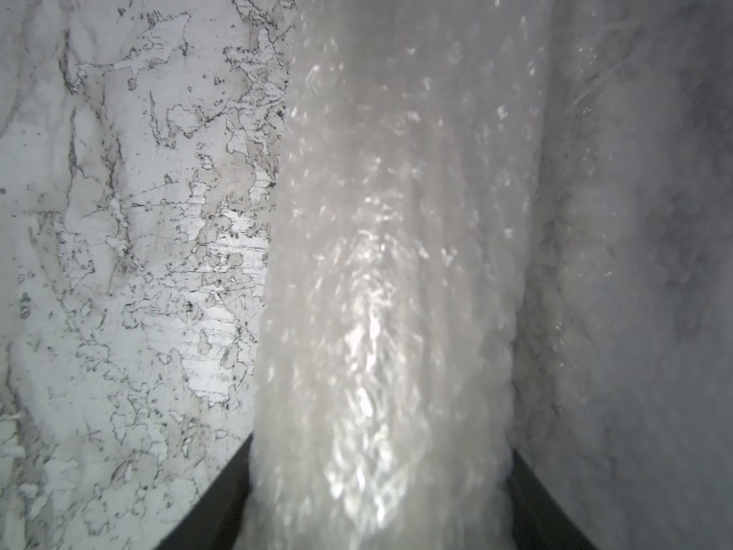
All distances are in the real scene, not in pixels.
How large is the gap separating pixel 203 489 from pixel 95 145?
0.165 m

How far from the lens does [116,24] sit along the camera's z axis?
16.1cm

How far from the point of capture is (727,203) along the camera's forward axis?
0.145m

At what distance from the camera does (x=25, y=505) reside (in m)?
0.148

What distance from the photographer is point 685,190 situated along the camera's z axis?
14.7 cm

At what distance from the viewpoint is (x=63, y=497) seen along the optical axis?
0.148m

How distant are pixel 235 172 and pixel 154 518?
0.155m

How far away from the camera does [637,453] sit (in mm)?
140

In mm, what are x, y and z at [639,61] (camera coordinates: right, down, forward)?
(142, -103, 152)

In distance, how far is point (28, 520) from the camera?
0.147 m

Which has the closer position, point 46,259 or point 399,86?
point 399,86

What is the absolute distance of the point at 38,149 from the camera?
0.518ft

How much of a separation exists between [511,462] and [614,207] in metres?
0.137

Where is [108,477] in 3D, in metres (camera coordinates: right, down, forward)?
(-0.119, 0.087, 0.148)

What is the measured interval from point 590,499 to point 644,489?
2.5cm

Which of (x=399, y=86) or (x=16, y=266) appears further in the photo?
(x=16, y=266)
